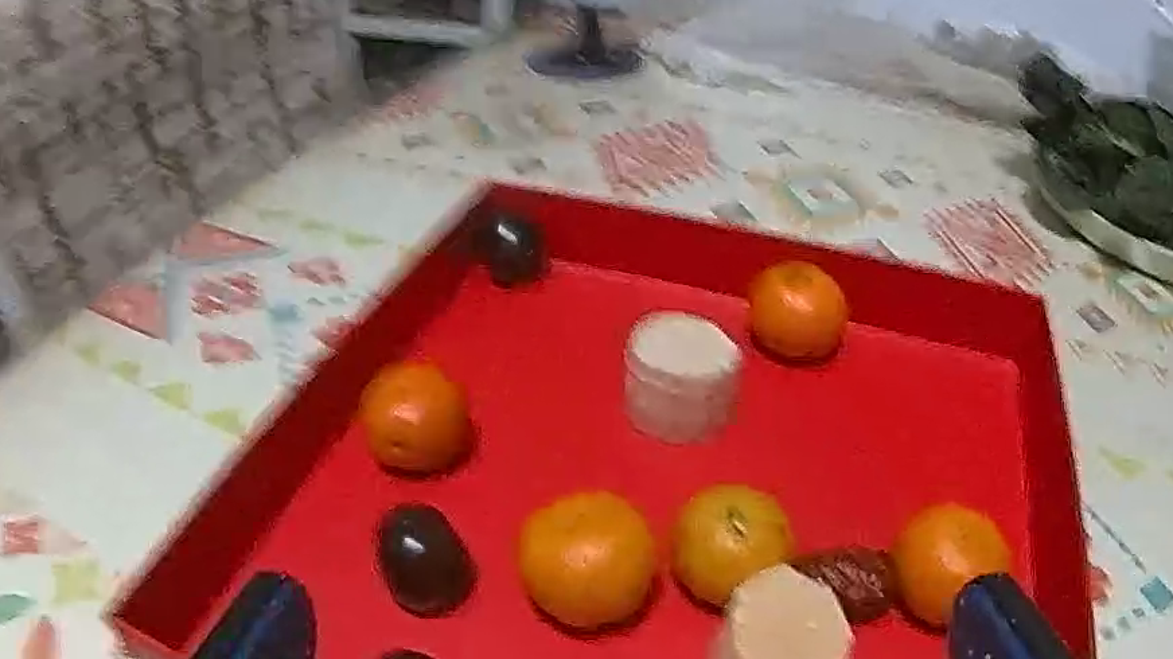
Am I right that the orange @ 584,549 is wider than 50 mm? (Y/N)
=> N
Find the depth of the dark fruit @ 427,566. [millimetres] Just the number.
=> 201
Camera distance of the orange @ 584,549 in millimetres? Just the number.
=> 197
